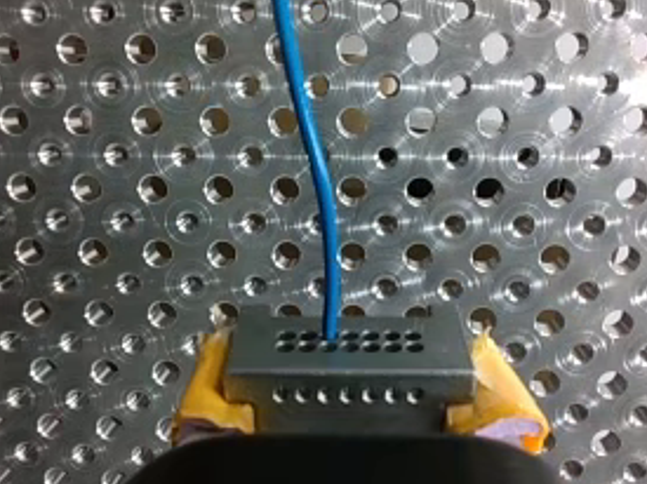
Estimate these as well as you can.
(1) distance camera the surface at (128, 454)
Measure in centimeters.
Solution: Close to 23.8 cm.
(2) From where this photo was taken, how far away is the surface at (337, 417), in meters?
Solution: The surface at (337, 417) sits about 0.127 m away.
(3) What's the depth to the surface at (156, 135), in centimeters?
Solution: Roughly 21.1 cm from the viewpoint.
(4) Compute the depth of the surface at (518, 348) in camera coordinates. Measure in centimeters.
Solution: Depth: 22.0 cm.
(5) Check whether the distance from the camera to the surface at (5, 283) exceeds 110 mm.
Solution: yep
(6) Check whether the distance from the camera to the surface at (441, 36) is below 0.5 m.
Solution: yep
